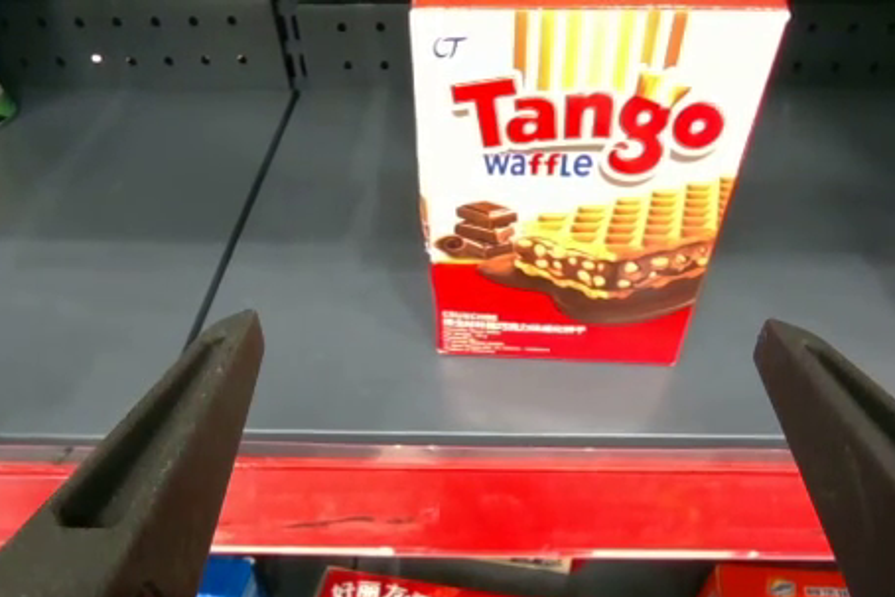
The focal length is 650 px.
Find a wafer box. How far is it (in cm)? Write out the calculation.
Pixel: (598, 178)
Endpoints: (420, 183), (736, 183)
Span in pixels = 736 - 420 = 316 px
Physical span ≈ 9.7 cm
Depth = focal length · physical span / span in pixels = 650 · 9.7 / 316 = 20.0 cm
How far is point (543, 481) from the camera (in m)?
0.230
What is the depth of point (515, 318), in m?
0.244
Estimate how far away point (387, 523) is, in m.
0.237
